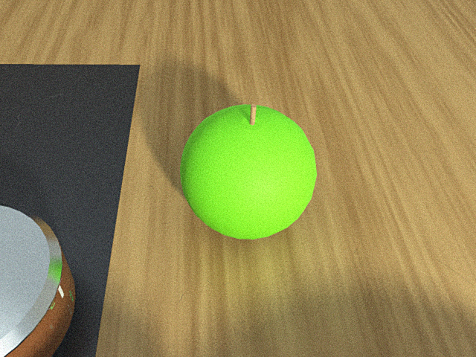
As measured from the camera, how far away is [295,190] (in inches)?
8.25

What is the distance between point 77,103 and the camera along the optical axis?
31.8cm

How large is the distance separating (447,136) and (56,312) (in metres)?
0.262

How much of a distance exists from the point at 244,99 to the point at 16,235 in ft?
0.605

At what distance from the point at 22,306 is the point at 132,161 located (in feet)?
0.402

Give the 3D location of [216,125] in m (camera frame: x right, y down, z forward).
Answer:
(-0.010, -0.025, 0.215)

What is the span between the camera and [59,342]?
195mm

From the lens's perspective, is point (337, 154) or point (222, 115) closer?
point (222, 115)

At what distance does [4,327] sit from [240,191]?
10.6 cm

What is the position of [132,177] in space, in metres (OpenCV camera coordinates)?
(-0.063, -0.001, 0.272)

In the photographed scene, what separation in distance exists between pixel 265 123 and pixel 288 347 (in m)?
0.102

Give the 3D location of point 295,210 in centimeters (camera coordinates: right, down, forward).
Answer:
(2.7, 1.5, 21.6)

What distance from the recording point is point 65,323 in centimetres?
19.7

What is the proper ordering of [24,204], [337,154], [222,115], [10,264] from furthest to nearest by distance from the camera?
[337,154] → [24,204] → [222,115] → [10,264]

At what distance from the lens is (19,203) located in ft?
0.835

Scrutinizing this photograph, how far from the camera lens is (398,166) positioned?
0.947 ft

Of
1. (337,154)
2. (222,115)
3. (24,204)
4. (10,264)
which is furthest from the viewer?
(337,154)

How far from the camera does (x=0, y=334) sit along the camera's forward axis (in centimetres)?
16.8

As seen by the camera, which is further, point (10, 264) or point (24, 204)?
point (24, 204)

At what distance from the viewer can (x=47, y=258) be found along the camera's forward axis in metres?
0.191

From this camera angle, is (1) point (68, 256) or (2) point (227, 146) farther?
(1) point (68, 256)

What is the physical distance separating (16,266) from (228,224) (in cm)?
9.1

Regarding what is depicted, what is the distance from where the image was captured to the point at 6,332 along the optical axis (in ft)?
0.551
